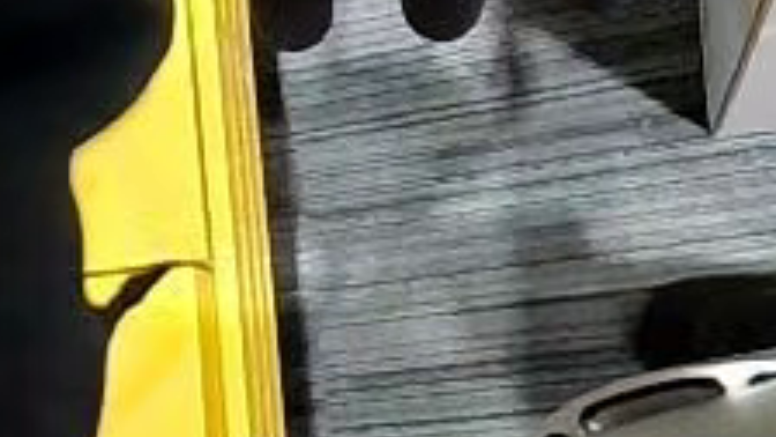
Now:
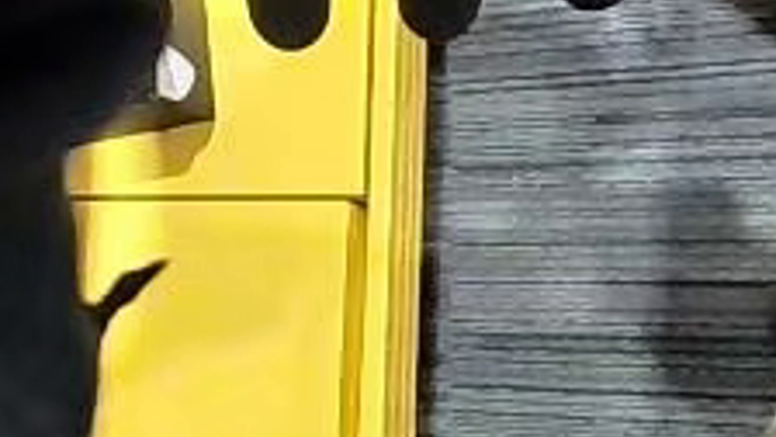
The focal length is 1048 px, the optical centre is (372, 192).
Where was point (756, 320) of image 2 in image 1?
[611, 330]
